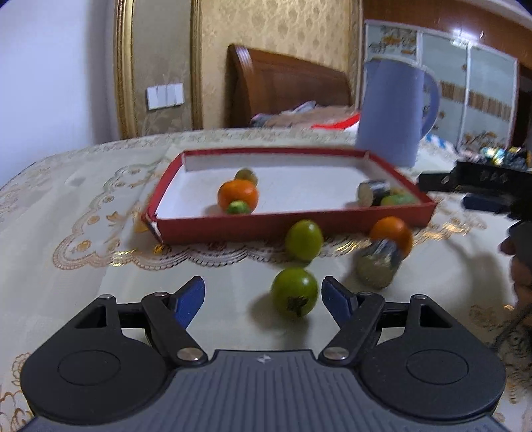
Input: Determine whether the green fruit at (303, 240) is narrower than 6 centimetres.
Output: Yes.
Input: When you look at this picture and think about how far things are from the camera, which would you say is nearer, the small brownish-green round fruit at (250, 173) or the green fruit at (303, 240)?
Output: The green fruit.
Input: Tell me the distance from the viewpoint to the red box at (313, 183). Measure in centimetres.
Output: 34.5 centimetres.
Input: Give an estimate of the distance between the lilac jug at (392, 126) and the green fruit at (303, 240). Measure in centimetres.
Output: 38.1 centimetres.
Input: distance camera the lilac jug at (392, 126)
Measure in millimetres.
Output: 428 millimetres.
